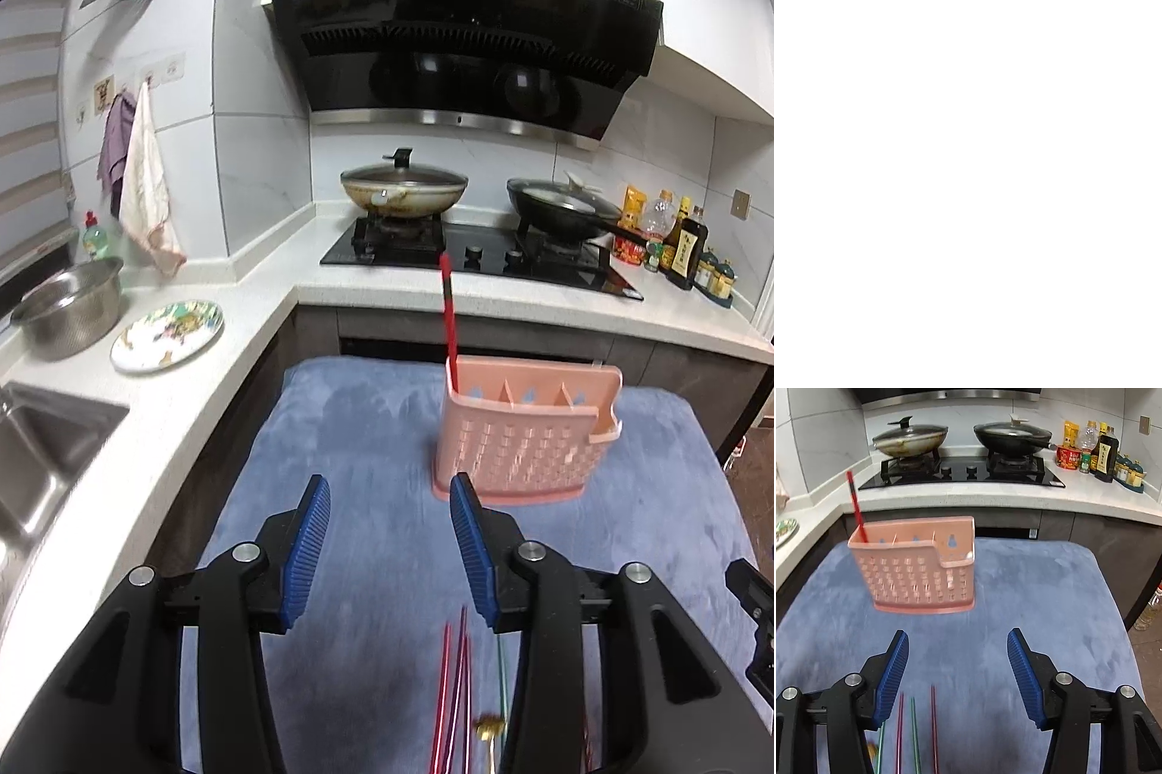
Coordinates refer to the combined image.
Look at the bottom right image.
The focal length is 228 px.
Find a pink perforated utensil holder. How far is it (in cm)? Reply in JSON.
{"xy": [917, 571], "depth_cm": 33.0}
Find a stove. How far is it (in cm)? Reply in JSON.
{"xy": [960, 474], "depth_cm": 78.2}
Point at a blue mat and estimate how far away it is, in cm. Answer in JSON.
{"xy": [1030, 597], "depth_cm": 40.6}
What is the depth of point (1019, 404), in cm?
85.9
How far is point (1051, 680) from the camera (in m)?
0.074
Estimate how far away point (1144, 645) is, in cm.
102.4
